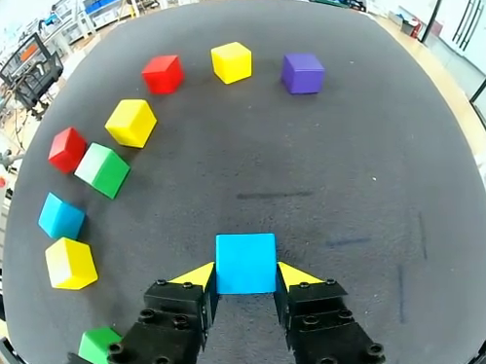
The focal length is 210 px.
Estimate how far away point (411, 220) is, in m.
0.13
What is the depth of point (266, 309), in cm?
11.1
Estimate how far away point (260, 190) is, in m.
0.14
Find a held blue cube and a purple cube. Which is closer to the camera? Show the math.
Held blue cube: pixel (245, 259), depth ≈ 10.0 cm
Purple cube: pixel (303, 72), depth ≈ 15.5 cm
Depths: 10.0 < 15.5
Answer: held blue cube
